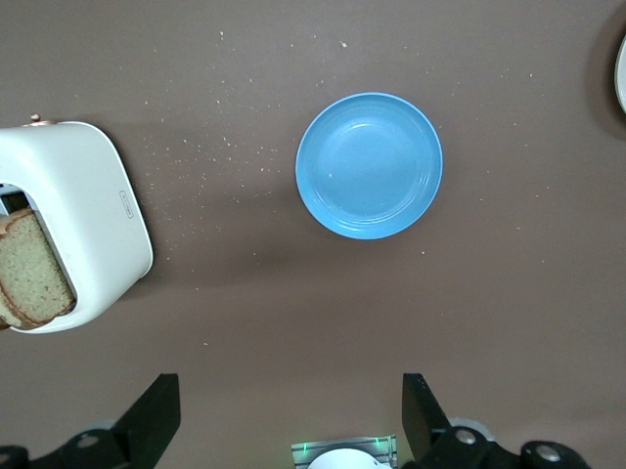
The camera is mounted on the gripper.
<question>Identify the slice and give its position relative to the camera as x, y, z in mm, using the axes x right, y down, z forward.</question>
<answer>[-274, 53, 367]</answer>
